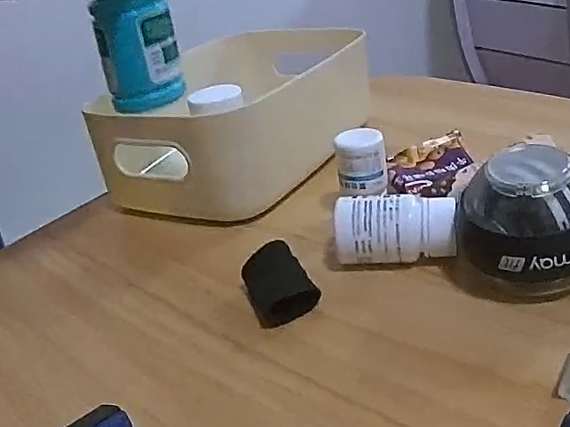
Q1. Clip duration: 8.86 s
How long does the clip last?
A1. 8.86 s

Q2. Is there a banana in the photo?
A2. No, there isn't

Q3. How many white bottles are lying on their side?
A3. One white bottle is lying on its side.

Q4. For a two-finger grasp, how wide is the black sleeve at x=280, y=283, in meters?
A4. approx. 0.030 meters

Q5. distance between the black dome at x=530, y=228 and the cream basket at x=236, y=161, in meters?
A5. approx. 0.167 meters

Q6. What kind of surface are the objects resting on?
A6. A wooden tabletop

